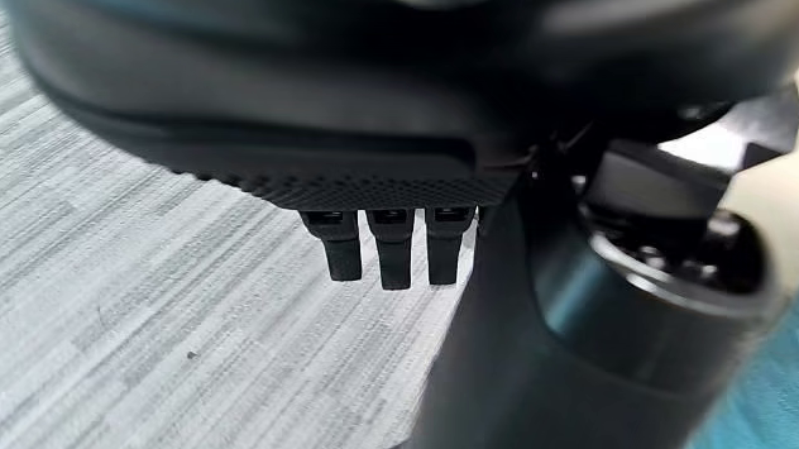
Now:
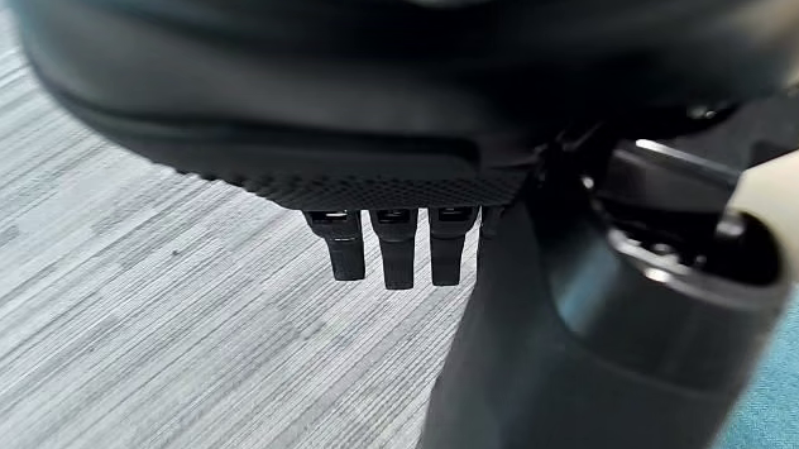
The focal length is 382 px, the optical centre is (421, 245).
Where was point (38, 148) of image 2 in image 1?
[30, 277]
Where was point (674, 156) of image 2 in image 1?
moved
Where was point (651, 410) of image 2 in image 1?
on the gripper
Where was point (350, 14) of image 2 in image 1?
on the gripper
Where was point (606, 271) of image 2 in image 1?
moved
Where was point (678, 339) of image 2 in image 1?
on the gripper
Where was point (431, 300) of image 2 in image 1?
hidden
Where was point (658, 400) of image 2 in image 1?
on the gripper
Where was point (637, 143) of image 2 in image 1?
moved
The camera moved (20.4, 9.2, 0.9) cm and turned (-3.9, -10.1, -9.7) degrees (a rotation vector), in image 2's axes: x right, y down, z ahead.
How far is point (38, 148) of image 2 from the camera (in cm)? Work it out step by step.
Match in image 1: (30, 277)
Lens distortion: small
Corrected for the turn = (30, 277) rotated by (3.9, 10.1, 9.7) degrees = (149, 196)
Shift in x = 149 - 38 = 111 px
Pixels from centre = 149 - 421 = -272 px
Depth = (focal length * move right - pixels from centre * move ahead) / shift = (382 * 20.4 - (-272) * 0.9) / 111 = (7792.8 - (-244.8)) / 111 = 8037.6 / 111 = 72.4 cm
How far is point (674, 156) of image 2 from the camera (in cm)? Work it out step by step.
Match in image 1: it moved, so can't triangulate
Estimated depth: about 5.5 cm
